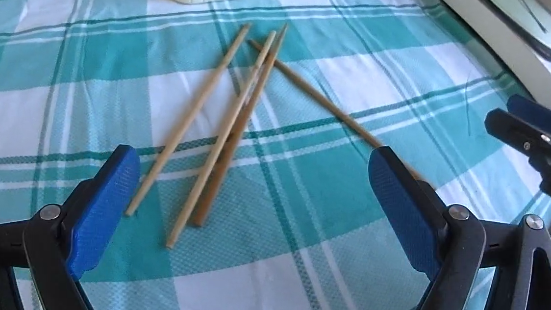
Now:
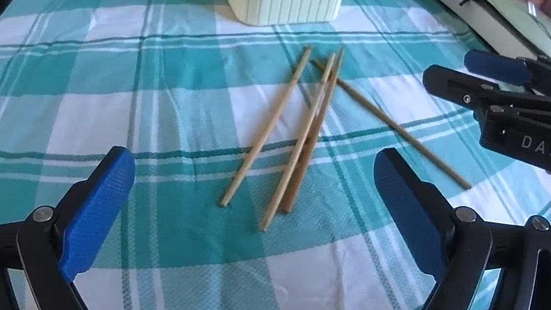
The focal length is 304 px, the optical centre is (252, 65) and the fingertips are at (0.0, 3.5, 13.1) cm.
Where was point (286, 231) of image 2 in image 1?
[198, 248]
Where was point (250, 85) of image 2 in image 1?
[173, 72]
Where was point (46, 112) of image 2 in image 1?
out of view
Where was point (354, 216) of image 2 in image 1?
[282, 230]
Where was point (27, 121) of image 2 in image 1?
out of view
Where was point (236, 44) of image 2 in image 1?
[165, 25]
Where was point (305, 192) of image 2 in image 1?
[223, 200]
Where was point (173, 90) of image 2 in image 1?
[89, 81]
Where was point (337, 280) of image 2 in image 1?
[257, 307]
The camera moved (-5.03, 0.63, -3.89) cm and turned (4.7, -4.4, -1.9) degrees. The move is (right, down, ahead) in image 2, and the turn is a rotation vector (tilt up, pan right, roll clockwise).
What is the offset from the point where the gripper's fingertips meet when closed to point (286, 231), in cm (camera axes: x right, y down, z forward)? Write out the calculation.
In image 1: (198, 248)
Lens distortion: too large to triangulate
Estimated depth ≈ 19.4 cm
Right of the camera ≈ 2.4 cm
Down from the camera ≈ 12.0 cm
Offset = (right, down, depth) - fingertips = (2.4, 12.0, 19.4) - (0.0, 3.5, 13.1) = (2.4, 8.5, 6.3) cm
Between the fingers? no
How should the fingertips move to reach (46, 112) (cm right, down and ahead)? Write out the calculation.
In image 1: out of view, so can't triangulate
Estimated depth ≈ 24.7 cm
Right of the camera ≈ -20.3 cm
Down from the camera ≈ 4.6 cm
Offset = (right, down, depth) - fingertips = (-20.3, 4.6, 24.7) - (0.0, 3.5, 13.1) = (-20.3, 1.1, 11.6) cm
Between the fingers? no
